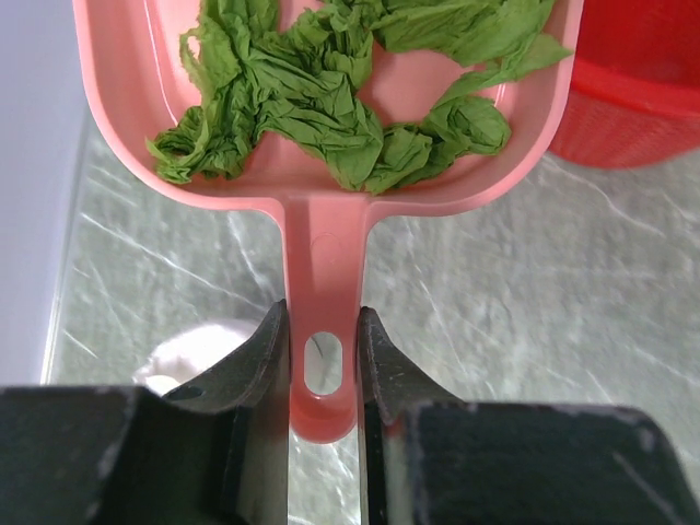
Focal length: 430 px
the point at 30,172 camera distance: 0.50 meters
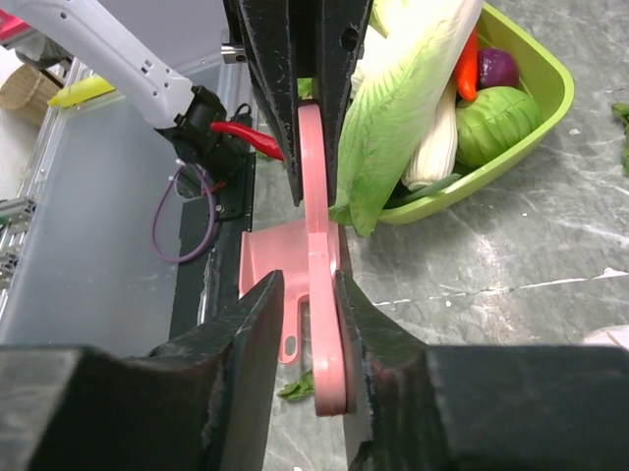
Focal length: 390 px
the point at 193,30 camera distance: 0.74 meters
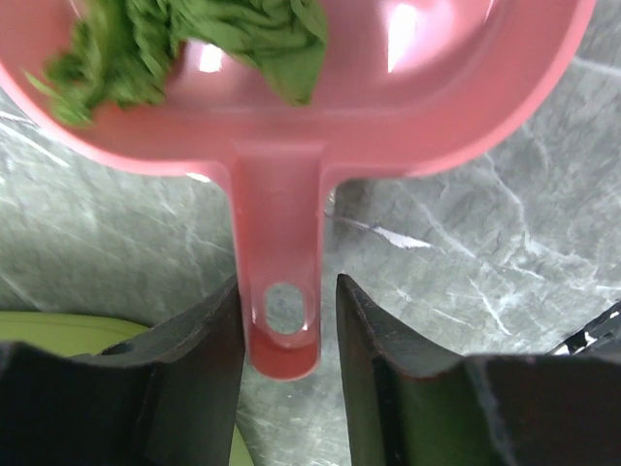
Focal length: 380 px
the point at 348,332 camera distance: 0.11 meters
